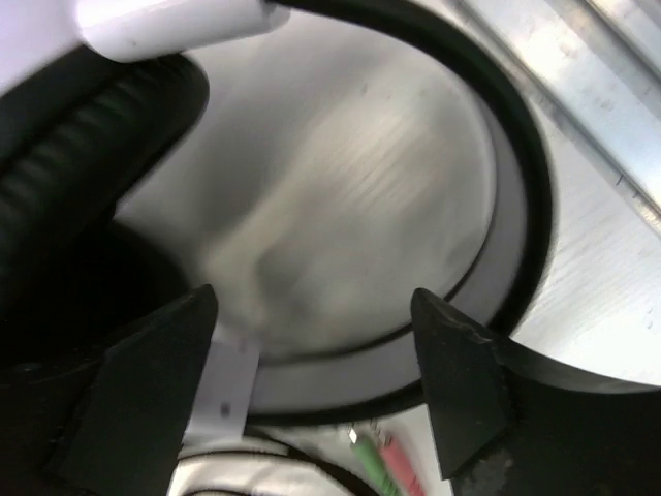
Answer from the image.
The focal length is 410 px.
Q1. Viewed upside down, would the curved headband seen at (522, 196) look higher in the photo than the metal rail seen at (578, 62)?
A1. Yes

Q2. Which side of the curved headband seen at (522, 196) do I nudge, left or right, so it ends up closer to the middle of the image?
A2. Right

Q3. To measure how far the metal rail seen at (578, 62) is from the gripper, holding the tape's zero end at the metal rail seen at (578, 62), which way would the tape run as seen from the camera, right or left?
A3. Left

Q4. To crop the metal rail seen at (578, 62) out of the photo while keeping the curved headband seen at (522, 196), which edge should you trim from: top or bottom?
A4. Top

